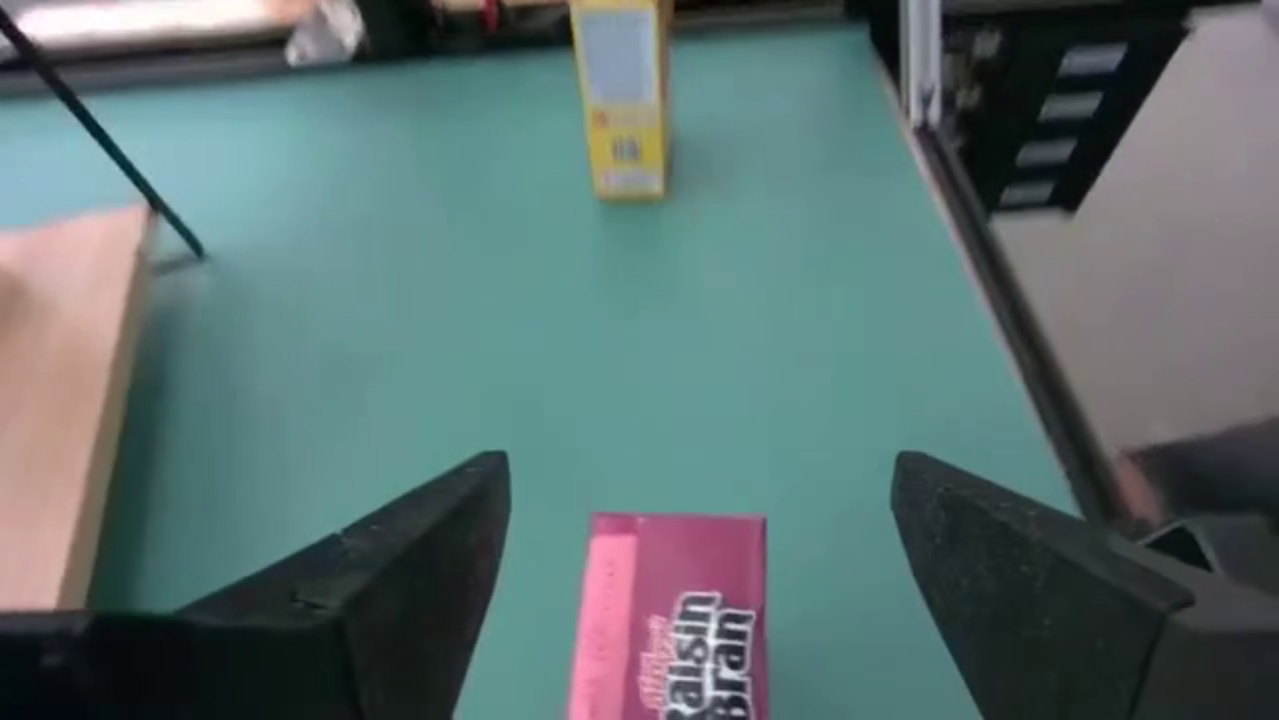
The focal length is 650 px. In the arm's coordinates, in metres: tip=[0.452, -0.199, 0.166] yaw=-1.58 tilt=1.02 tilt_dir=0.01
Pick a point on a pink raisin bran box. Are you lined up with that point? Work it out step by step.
Pink raisin bran box: pixel (668, 659)
Going straight down, the gripper lands at: (700, 566)
Offset right in the image: about -0.008 m
Offset up in the image: about -0.019 m
Image right, in the arm's axes = (cos(yaw), sin(yaw)) = (cos(-1.58), sin(-1.58)) = (-0.009, -1.000)
Image up, in the arm's axes = (-sin(yaw), cos(yaw)) = (1.000, -0.009)
Move = offset right * image right + offset up * image up = -0.008 * (-0.009, -1.000) + (-0.019) * (1.000, -0.009) = (-0.019, 0.008) m
New position = tip + move = (0.452, -0.199) + (-0.019, 0.008) = (0.433, -0.191) m
Length of the move = sqrt((-0.019)^2 + 0.008^2) = 0.021 m
Lined up (within 0.02 m)? 0.021 >= 0.02, so no
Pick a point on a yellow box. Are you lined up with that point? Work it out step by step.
Yellow box: pixel (614, 71)
Going straight down, the gripper lands at: (700, 566)
Offset right in the image: about -0.028 m
Offset up in the image: about 0.266 m
Image right, in the arm's axes = (cos(yaw), sin(yaw)) = (cos(-1.58), sin(-1.58)) = (-0.009, -1.000)
Image up, in the arm's axes = (-sin(yaw), cos(yaw)) = (1.000, -0.009)
Move = offset right * image right + offset up * image up = -0.028 * (-0.009, -1.000) + 0.266 * (1.000, -0.009) = (0.266, 0.026) m
New position = tip + move = (0.452, -0.199) + (0.266, 0.026) = (0.718, -0.173) m
Length of the move = sqrt(0.266^2 + 0.026^2) = 0.267 m
Lined up (within 0.02 m)? 0.267 >= 0.02, so no
